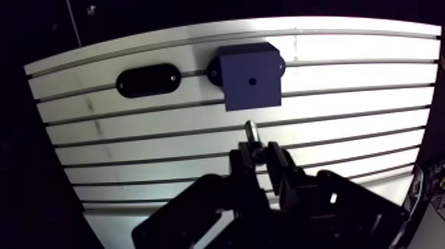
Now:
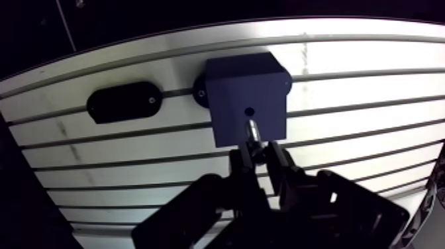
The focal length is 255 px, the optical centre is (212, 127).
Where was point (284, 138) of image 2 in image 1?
[279, 105]
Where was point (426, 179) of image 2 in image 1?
[412, 165]
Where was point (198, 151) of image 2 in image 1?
[208, 125]
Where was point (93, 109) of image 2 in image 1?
[121, 85]
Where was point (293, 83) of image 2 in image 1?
[286, 68]
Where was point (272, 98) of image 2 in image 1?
[269, 71]
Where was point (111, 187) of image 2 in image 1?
[127, 162]
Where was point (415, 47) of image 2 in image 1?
[389, 40]
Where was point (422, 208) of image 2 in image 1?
[410, 194]
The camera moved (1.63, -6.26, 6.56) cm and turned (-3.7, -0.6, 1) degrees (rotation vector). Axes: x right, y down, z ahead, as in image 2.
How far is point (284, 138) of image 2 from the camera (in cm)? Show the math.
Same point in image 1: (279, 105)
Lens distortion: small
With the camera's turn undone = (279, 105) rotated by (3.7, 0.6, -1) degrees = (282, 87)
Parallax in y = 87 − 138 = -51 px
Pixels from centre = 87 − 127 = -40 px
Depth = (focal length × move down − pixels from centre × move ahead) ÷ parallax = (255 × (-6.26) − (-40) × 6.56) ÷ (-51) = (-1596.3 − (-262.4)) ÷ (-51) = -1333.9 ÷ (-51) = 26.2 cm
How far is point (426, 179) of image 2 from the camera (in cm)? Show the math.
Same point in image 1: (412, 165)
Lens distortion: too large to triangulate
Depth ≈ 40.5 cm
